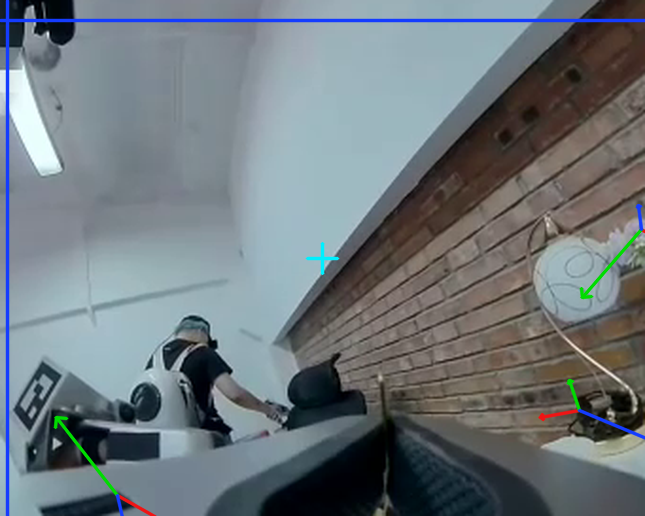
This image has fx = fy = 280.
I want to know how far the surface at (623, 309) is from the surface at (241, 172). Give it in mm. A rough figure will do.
2535 mm
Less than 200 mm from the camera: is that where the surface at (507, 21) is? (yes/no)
no
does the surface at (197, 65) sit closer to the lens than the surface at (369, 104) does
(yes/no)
no
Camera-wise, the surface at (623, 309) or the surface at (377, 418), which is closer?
the surface at (377, 418)
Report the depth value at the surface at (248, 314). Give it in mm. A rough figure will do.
2644 mm
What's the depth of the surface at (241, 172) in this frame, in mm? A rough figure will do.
2402 mm
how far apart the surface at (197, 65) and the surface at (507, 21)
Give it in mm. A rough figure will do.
2134 mm
